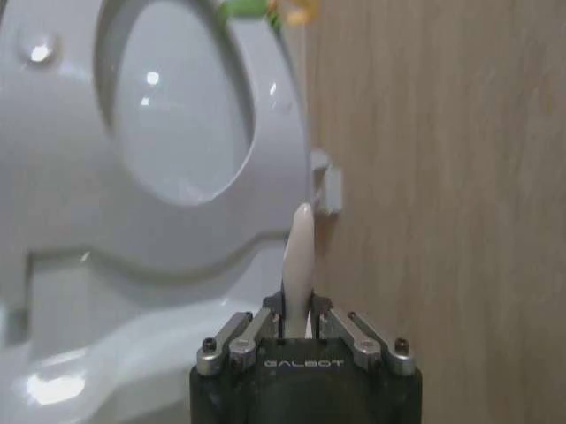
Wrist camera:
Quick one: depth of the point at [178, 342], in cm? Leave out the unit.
34.7
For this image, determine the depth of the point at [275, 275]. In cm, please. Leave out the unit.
43.7
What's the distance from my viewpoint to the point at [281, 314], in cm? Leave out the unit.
18.0
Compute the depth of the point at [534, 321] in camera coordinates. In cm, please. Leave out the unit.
44.0
